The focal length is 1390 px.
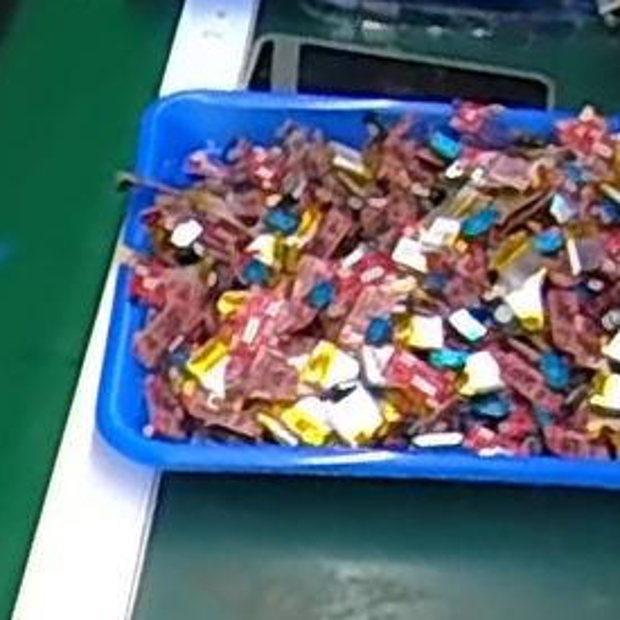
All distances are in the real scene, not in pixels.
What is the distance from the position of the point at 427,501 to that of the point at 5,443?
6.75 inches

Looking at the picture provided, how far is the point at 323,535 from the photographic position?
20.70 inches

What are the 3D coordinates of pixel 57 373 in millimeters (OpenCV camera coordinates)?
(-106, 27, 588)

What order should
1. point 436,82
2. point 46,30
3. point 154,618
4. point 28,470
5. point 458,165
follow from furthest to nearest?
point 46,30 → point 436,82 → point 458,165 → point 28,470 → point 154,618

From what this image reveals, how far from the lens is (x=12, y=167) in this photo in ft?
3.082

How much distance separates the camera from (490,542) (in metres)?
0.526

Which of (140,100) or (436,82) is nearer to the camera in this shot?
(436,82)

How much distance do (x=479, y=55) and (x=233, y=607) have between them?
38.7cm

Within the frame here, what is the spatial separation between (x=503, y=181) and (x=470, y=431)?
137 millimetres

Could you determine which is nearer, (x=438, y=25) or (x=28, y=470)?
(x=28, y=470)

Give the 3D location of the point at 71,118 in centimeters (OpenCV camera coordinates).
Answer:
(-15.4, -12.2, 91.0)

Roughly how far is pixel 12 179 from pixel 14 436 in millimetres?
413

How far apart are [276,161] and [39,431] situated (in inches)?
6.55

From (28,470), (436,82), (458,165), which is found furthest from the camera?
(436,82)

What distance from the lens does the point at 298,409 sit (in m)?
0.537

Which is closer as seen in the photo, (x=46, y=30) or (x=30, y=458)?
(x=30, y=458)

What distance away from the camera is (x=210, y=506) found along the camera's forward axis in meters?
0.530

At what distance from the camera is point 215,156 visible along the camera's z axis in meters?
0.687

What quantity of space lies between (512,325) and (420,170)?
0.109 meters

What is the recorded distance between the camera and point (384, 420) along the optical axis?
534mm

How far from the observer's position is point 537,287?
586 millimetres

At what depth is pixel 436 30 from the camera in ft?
2.612

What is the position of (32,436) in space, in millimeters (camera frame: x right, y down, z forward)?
(-112, 51, 562)
